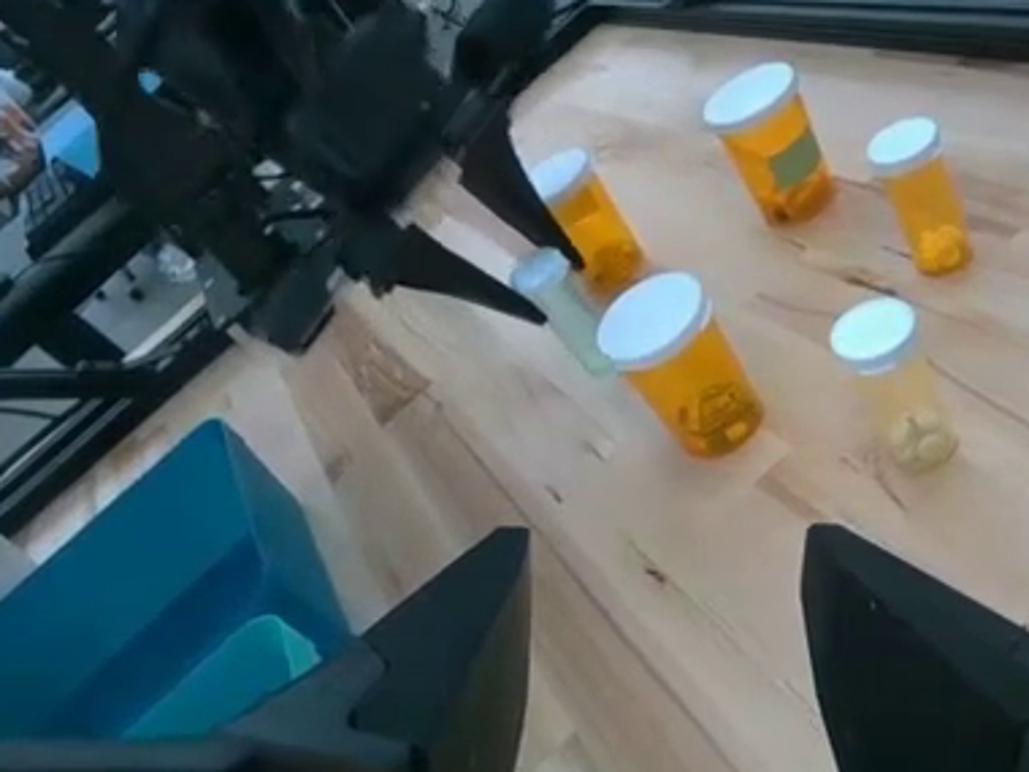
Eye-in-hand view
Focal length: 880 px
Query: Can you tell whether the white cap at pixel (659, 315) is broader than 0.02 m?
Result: Yes.
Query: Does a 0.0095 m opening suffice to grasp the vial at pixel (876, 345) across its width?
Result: No.
